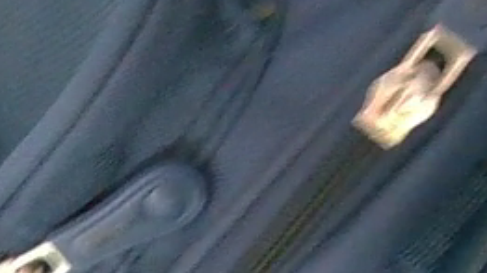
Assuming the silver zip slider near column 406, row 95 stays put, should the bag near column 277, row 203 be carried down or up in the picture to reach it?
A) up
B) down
A
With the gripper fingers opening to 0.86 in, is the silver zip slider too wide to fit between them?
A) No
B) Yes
A
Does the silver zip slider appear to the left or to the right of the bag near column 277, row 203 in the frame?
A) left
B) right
B
